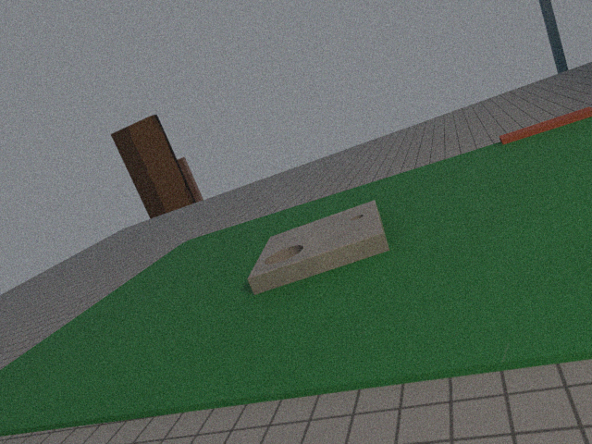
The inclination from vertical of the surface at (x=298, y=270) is 0°.
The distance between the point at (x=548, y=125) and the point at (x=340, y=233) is 235 millimeters.
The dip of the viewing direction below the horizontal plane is 12°.
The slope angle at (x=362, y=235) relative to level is 2°.
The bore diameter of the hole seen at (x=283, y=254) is 28 millimeters.
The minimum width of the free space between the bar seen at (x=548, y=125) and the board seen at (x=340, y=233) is 151 millimeters.
